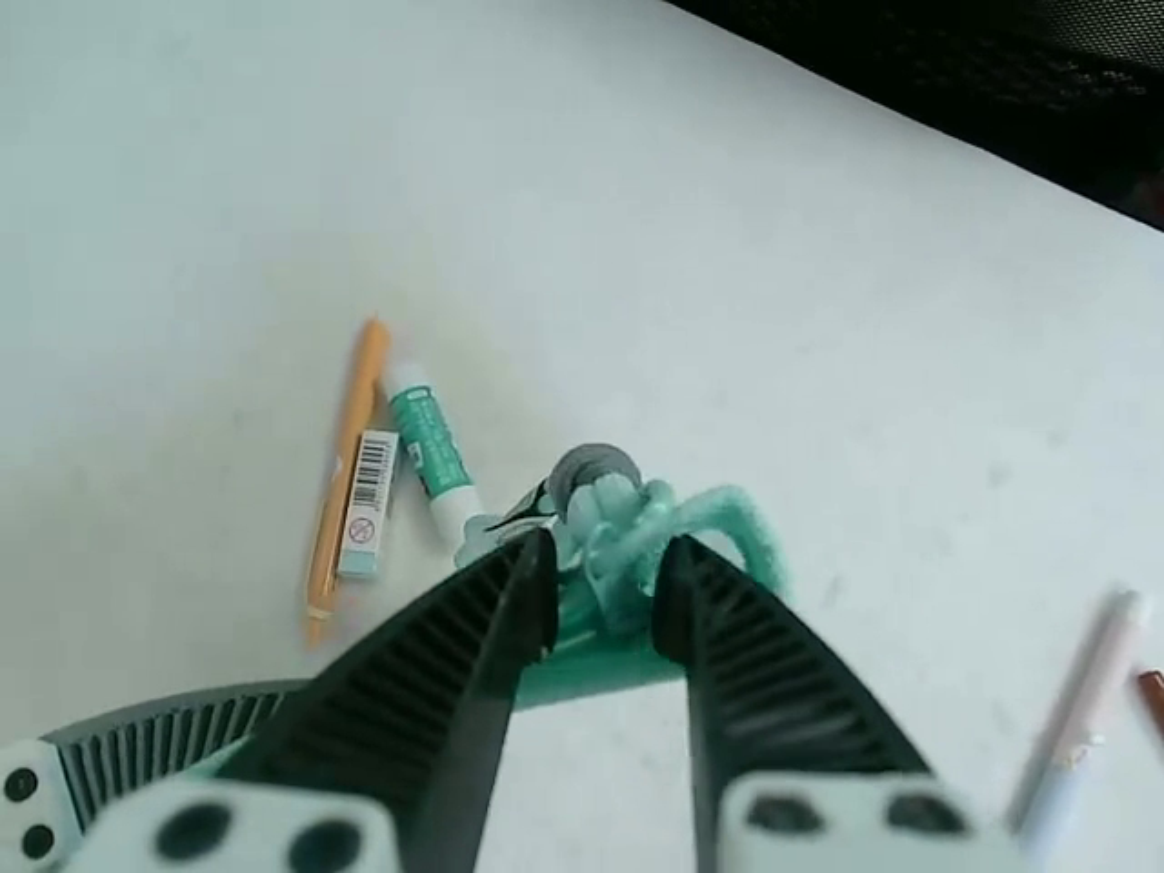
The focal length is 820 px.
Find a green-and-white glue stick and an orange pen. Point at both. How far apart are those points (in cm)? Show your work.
Green-and-white glue stick: at (419, 417), depth ~ 34.4 cm
Orange pen: at (373, 341), depth ~ 36.2 cm
Gap in the image plane ~ 4.1 cm
Depth gap = 36.2 - 34.4 = 1.8 cm
Distance = sqrt(gap in the image plane**2 + depth gap**2) = sqrt(4.1**2 + 1.8**2) = 4.5 cm
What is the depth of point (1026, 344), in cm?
37.4
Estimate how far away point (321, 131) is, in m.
0.395
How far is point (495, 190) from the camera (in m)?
0.390
